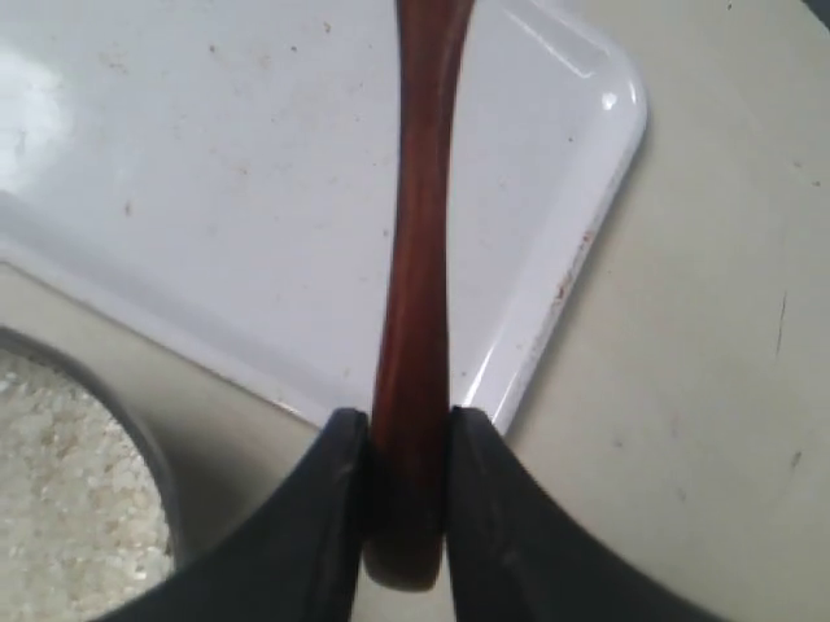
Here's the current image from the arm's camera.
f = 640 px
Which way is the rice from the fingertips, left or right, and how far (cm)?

For the rice: 9 cm left.

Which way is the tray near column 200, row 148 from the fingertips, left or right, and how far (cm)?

For the tray: 7 cm left.

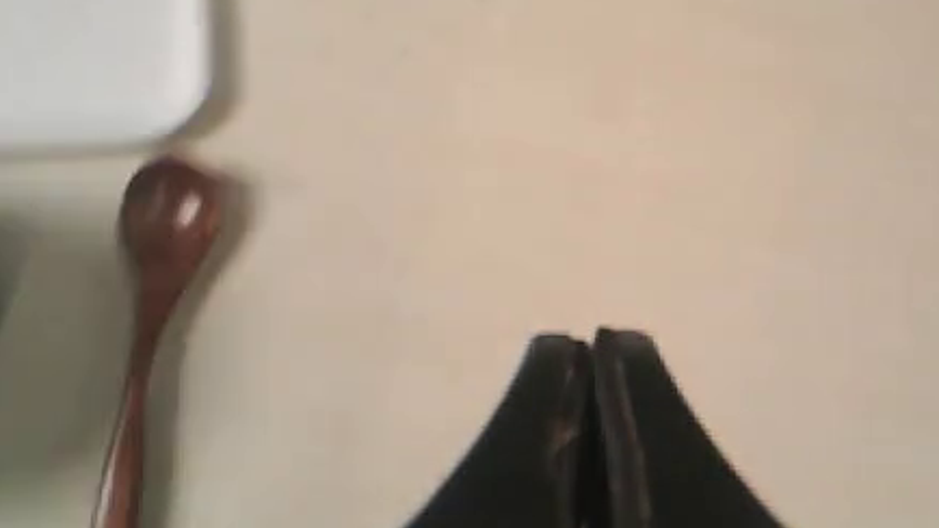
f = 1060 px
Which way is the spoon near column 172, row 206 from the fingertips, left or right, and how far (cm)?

For the spoon: 17 cm left.

